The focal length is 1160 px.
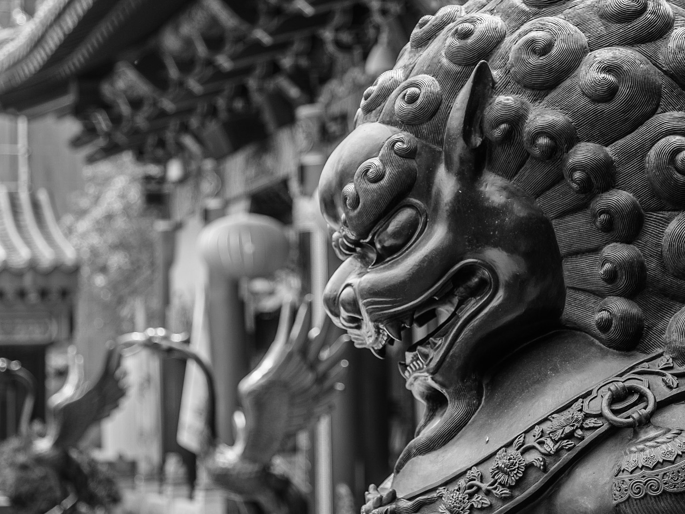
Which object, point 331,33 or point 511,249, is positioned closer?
point 511,249

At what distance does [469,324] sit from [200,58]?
6447 millimetres

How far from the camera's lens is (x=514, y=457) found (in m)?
0.99

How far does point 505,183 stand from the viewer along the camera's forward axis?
3.43ft

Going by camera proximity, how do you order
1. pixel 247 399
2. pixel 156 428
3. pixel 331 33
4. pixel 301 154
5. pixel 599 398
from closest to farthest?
pixel 599 398 → pixel 247 399 → pixel 331 33 → pixel 301 154 → pixel 156 428

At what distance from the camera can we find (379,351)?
1166 mm

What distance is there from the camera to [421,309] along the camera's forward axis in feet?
3.54

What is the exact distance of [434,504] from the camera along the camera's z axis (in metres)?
1.03

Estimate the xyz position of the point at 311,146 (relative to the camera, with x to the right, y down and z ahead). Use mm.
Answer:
(-190, -672, 7062)

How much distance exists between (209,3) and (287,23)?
2.34 ft

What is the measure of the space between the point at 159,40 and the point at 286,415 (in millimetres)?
3718

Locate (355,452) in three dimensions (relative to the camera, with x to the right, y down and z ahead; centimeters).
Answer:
(7, 107, 641)

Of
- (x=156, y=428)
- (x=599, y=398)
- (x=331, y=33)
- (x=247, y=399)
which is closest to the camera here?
(x=599, y=398)

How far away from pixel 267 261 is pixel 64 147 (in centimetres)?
1000

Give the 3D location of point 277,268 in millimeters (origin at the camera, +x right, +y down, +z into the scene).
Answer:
(-420, 75, 7503)

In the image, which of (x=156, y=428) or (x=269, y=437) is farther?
(x=156, y=428)

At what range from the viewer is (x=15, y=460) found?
5932 millimetres

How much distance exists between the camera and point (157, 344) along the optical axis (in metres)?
4.03

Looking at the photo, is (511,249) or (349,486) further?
(349,486)

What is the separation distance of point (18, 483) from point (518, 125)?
527cm

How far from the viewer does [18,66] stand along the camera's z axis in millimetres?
8367

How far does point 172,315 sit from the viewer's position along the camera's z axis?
34.9 feet

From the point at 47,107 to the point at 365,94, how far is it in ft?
27.7
